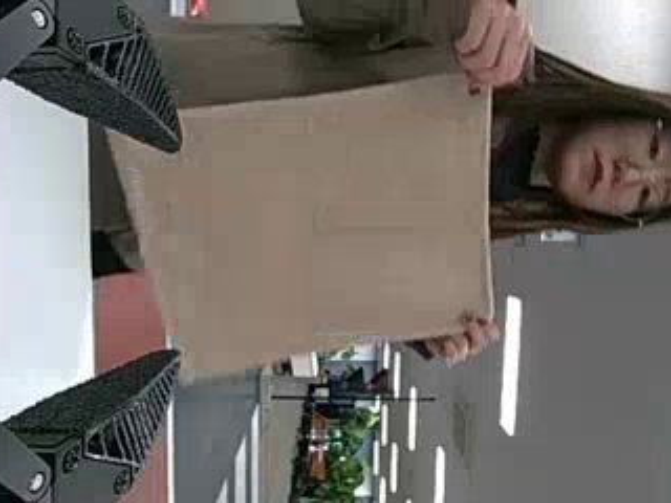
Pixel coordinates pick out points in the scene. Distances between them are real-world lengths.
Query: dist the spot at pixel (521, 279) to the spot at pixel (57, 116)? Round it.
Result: Around 4.0 m.
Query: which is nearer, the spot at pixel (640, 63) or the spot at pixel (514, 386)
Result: The spot at pixel (640, 63).
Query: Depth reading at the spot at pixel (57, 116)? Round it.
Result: Around 0.4 m.
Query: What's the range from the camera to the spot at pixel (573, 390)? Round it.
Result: Around 3.0 m.
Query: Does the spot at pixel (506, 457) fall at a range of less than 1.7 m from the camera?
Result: No.
